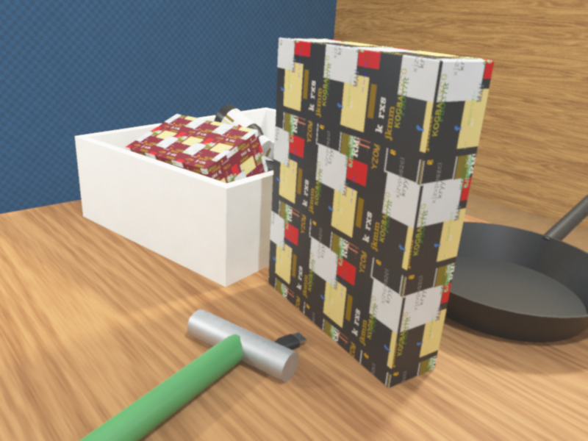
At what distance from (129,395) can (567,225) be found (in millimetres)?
593

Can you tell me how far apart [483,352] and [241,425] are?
253 millimetres

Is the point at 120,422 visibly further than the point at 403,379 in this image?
No

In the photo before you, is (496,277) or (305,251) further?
(496,277)

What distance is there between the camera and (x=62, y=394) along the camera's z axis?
42.0 centimetres

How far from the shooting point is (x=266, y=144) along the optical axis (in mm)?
815

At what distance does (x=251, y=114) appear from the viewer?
3.191ft

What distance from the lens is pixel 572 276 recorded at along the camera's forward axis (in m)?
0.636

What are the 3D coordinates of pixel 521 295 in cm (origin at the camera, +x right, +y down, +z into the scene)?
(26.8, 8.9, 60.9)

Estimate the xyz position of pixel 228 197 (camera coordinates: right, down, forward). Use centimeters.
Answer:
(-7.0, -2.5, 55.9)

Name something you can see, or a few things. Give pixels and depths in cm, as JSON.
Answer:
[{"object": "box", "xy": [373, 192], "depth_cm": 42.5}, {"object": "plug", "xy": [291, 340], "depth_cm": 49.3}, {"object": "pan", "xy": [521, 281], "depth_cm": 64.4}, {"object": "hammer", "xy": [198, 375], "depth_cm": 41.7}]

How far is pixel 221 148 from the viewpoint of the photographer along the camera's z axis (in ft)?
2.188

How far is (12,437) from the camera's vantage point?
376mm

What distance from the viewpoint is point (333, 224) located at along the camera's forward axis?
480mm

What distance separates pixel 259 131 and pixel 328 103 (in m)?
0.370

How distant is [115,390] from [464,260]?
1.531 ft

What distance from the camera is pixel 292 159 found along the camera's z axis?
0.521 meters

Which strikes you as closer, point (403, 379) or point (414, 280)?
point (414, 280)
